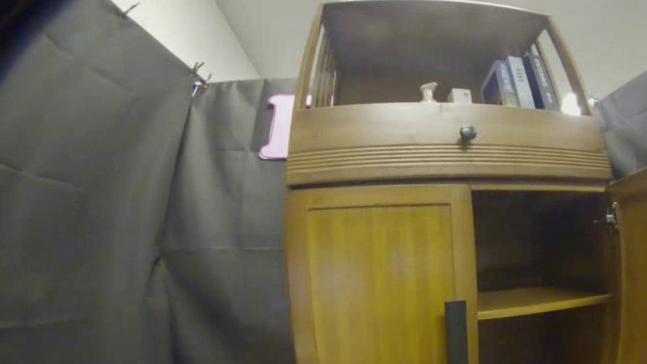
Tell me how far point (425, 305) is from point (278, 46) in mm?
2797

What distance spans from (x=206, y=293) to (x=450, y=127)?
1017 millimetres

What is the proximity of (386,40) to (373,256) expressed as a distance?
32.00 inches

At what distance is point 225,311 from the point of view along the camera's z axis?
3.395 ft

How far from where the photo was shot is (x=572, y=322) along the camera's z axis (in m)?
0.488

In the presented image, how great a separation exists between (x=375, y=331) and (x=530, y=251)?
0.569 metres

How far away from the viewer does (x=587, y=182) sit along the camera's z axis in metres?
0.428

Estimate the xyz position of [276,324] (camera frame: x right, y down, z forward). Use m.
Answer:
(-0.199, 0.567, 1.037)

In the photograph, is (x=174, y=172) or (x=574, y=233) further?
(x=174, y=172)

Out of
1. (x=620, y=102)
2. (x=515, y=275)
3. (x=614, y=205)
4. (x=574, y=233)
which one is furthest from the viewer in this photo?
(x=620, y=102)

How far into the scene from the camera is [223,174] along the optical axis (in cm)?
125.5

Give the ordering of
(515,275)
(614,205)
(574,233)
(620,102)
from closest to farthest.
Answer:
(614,205)
(574,233)
(515,275)
(620,102)

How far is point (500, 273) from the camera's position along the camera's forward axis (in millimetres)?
710

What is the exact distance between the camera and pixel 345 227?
0.493m

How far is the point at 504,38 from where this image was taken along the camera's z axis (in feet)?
2.586

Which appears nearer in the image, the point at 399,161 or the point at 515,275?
the point at 399,161

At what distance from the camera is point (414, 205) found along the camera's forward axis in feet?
1.590

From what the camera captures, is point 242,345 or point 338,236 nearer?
point 338,236

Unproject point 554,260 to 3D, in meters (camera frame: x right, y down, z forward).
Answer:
(0.568, 0.203, 0.600)

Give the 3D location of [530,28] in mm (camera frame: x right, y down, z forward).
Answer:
(556, -586, 710)

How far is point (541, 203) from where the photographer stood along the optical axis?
58.6 cm

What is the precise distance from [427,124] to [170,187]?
3.434 feet

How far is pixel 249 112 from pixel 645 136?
5.791 feet
